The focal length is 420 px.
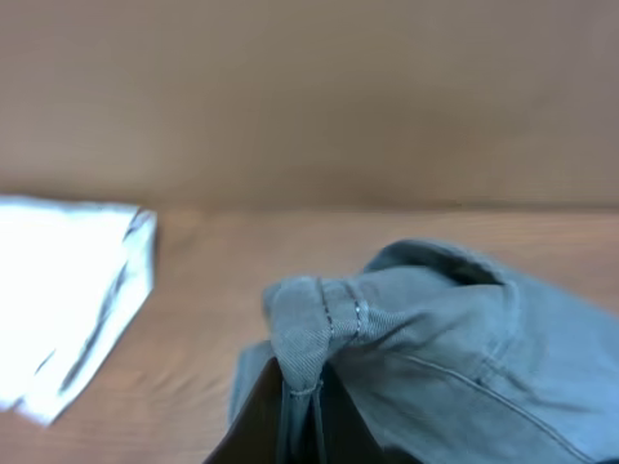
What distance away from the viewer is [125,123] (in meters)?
0.485

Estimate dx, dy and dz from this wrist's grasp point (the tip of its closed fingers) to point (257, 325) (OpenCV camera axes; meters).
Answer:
(-0.065, 0.087, 0.445)

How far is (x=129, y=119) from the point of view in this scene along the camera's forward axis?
0.478 metres

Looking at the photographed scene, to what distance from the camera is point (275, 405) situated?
0.233 ft

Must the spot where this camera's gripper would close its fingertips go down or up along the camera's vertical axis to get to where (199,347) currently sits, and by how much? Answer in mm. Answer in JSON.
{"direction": "down", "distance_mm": 113}

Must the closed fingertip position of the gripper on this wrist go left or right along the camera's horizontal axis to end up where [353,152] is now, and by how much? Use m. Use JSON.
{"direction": "right", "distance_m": 0.056}

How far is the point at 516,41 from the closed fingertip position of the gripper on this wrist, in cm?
38.9

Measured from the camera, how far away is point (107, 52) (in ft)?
1.298

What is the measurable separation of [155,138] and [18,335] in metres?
0.299

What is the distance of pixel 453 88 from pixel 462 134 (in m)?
0.075

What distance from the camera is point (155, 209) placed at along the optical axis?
0.642m

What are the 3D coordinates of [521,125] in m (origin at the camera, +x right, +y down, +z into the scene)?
(0.234, -0.117, 0.463)

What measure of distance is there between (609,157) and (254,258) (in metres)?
0.464

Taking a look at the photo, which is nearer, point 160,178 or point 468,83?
point 468,83

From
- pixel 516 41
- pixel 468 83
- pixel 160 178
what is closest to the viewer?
pixel 516 41

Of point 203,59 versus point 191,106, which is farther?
point 191,106

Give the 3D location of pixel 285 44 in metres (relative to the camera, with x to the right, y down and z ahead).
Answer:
(-0.022, -0.171, 0.380)

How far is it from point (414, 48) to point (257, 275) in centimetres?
34.3

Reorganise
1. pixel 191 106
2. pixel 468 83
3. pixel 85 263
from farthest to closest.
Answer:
pixel 85 263 > pixel 191 106 > pixel 468 83

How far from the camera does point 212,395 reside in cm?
49.9

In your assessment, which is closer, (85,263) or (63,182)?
(85,263)

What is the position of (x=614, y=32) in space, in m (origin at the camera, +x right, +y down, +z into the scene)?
(0.263, -0.172, 0.362)

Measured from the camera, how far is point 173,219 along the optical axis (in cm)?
63.1

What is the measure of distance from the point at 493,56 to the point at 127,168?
460mm

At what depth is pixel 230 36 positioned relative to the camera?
376 millimetres

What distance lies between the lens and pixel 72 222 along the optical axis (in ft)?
1.842

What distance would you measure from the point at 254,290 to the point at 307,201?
0.495 ft
